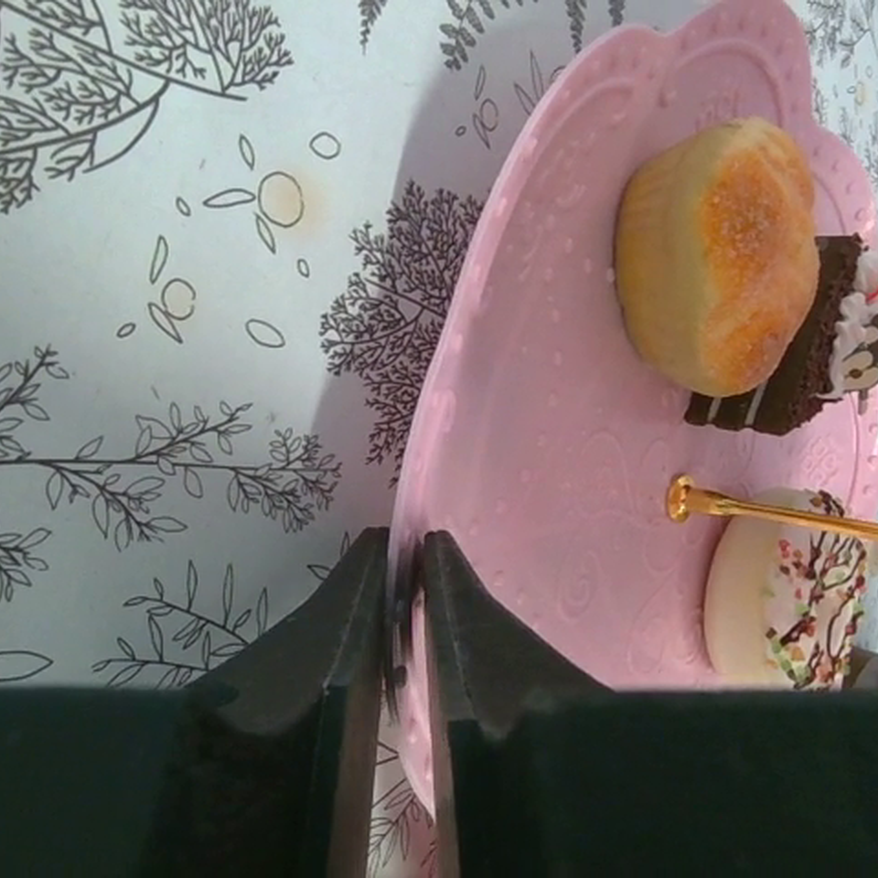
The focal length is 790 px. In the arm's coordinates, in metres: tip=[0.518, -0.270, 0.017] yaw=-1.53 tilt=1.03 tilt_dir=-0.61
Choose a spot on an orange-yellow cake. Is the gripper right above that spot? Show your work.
Orange-yellow cake: pixel (721, 247)
Spot straight below the gripper: (407, 546)
Error right in the image: about 0.071 m
Error up in the image: about 0.060 m
Image right, in the arm's axes = (cos(yaw), sin(yaw)) = (cos(-1.53), sin(-1.53)) = (0.041, -0.999)
Image up, in the arm's axes = (-sin(yaw), cos(yaw)) = (0.999, 0.041)
Move = error right * image right + error up * image up = 0.071 * (0.041, -0.999) + 0.060 * (0.999, 0.041) = (0.063, -0.068) m
Target = tip + move = (0.518, -0.270) + (0.063, -0.068) = (0.581, -0.338) m
Distance to move = sqrt(0.063^2 + (-0.068)^2) = 0.093 m
Lined up (within 0.02 m)? 0.093 >= 0.02, so no
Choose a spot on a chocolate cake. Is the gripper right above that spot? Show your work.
Chocolate cake: pixel (811, 350)
Spot straight below the gripper: (407, 546)
Error right in the image: about 0.132 m
Error up in the image: about 0.038 m
Image right, in the arm's axes = (cos(yaw), sin(yaw)) = (cos(-1.53), sin(-1.53)) = (0.041, -0.999)
Image up, in the arm's axes = (-sin(yaw), cos(yaw)) = (0.999, 0.041)
Move = error right * image right + error up * image up = 0.132 * (0.041, -0.999) + 0.038 * (0.999, 0.041) = (0.043, -0.130) m
Target = tip + move = (0.518, -0.270) + (0.043, -0.130) = (0.561, -0.400) m
Distance to move = sqrt(0.043^2 + (-0.130)^2) = 0.137 m
Lined up (within 0.02 m)? 0.137 >= 0.02, so no
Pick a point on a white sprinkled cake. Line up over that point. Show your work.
White sprinkled cake: pixel (794, 586)
Spot straight below the gripper: (407, 546)
Error right in the image: about 0.134 m
Error up in the image: about -0.030 m
Image right, in the arm's axes = (cos(yaw), sin(yaw)) = (cos(-1.53), sin(-1.53)) = (0.041, -0.999)
Image up, in the arm's axes = (-sin(yaw), cos(yaw)) = (0.999, 0.041)
Move = error right * image right + error up * image up = 0.134 * (0.041, -0.999) + (-0.030) * (0.999, 0.041) = (-0.024, -0.135) m
Target = tip + move = (0.518, -0.270) + (-0.024, -0.135) = (0.494, -0.405) m
Distance to move = sqrt((-0.024)^2 + (-0.135)^2) = 0.137 m
Lined up before moving (within 0.02 m)? 0.137 >= 0.02, so no
